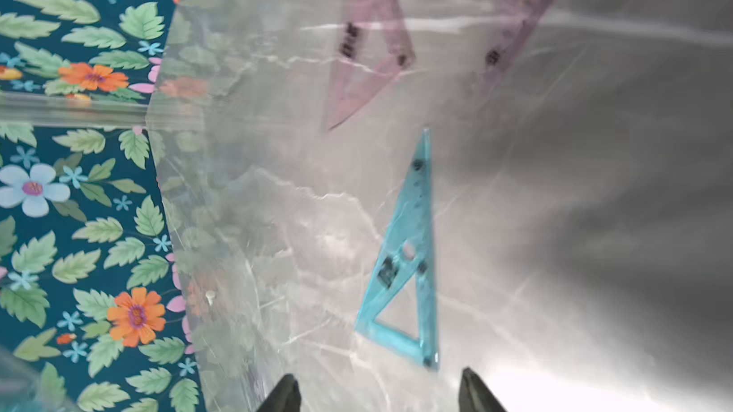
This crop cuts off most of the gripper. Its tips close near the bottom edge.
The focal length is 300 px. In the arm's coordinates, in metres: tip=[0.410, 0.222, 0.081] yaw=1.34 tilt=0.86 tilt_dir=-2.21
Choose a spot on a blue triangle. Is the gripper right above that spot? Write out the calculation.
Blue triangle: at (406, 258)
Spot straight below the gripper: (476, 319)
Offset right in the picture: about -0.041 m
Offset up in the picture: about 0.019 m
Picture right, in the arm's axes = (cos(yaw), sin(yaw)) = (cos(1.34), sin(1.34)) = (0.229, 0.973)
Picture up, in the arm's axes = (-sin(yaw), cos(yaw)) = (-0.973, 0.229)
Move = offset right * picture right + offset up * picture up = -0.041 * (0.229, 0.973) + 0.019 * (-0.973, 0.229) = (-0.028, -0.036) m
Goal = tip + move = (0.410, 0.222) + (-0.028, -0.036) = (0.382, 0.186) m
Distance to move = sqrt((-0.028)^2 + (-0.036)^2) = 0.046 m
Lined up (within 0.02 m)? 0.046 >= 0.02, so no
